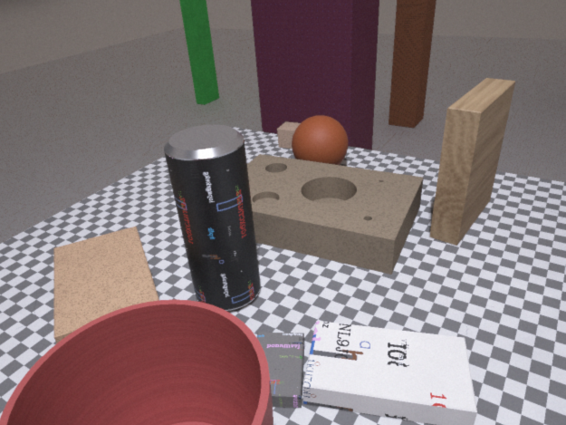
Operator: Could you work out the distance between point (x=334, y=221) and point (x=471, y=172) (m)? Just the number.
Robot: 0.12
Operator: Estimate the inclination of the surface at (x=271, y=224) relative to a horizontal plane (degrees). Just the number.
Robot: 90
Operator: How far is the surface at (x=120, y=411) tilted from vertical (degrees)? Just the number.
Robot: 11
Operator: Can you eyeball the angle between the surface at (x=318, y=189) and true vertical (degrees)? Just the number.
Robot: 0
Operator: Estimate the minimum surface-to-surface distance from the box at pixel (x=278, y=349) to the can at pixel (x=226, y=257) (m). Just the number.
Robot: 0.04
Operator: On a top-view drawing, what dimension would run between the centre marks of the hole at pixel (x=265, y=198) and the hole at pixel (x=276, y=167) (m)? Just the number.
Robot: 0.07
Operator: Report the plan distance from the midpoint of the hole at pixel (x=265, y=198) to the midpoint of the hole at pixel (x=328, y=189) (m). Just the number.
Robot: 0.06
